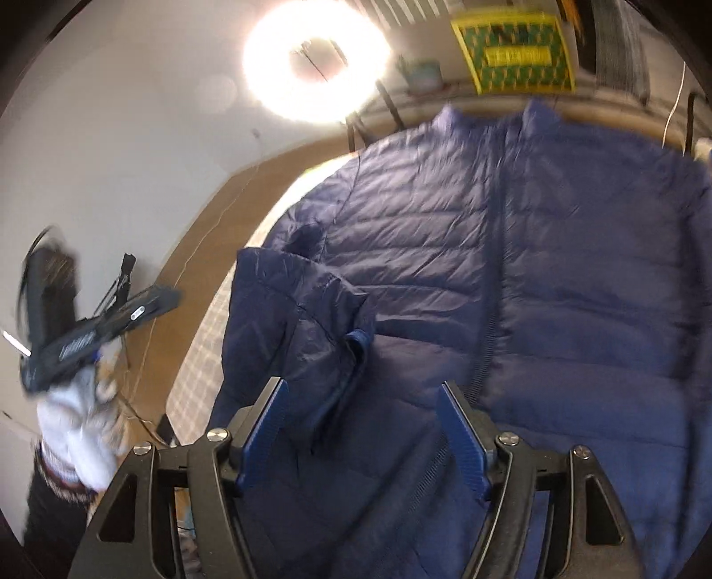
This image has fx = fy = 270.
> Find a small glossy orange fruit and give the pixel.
I don't see the small glossy orange fruit anywhere in the frame.
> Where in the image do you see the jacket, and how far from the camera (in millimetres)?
column 556, row 276, 169 millimetres
